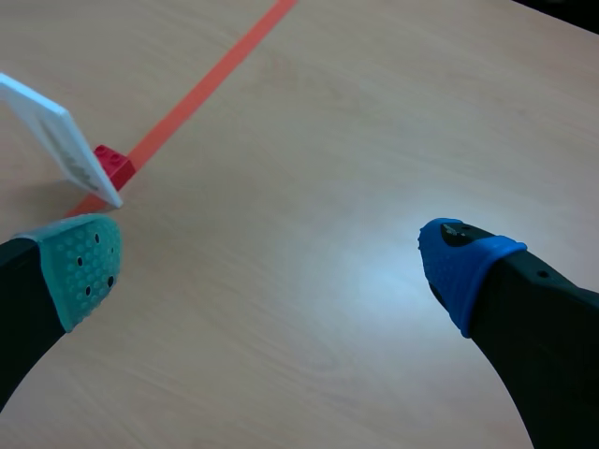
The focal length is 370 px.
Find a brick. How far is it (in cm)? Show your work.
Location: (113, 166)
Opposite edges: (104, 145), (127, 182)
Apparent span = √((127 - 104)² + (182 - 145)²) = 44 px
Actual span ≈ 3.7 cm
Depth = focal length · actual span / apparent span = 370 · 3.7 / 44 = 31.1 cm
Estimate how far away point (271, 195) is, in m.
0.34
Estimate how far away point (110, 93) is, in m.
0.37
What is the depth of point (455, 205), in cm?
34.9
